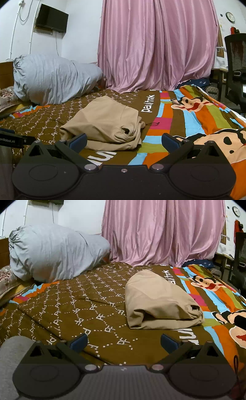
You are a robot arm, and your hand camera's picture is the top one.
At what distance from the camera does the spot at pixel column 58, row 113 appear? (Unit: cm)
66.1 centimeters
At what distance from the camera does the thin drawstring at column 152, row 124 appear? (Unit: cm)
51.1 centimeters
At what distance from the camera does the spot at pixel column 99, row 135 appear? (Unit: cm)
32.8 centimeters
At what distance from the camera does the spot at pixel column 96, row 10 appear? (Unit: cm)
135.1 centimeters
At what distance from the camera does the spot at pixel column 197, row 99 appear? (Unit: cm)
74.2 centimeters
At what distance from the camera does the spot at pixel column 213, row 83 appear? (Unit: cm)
106.8 centimeters
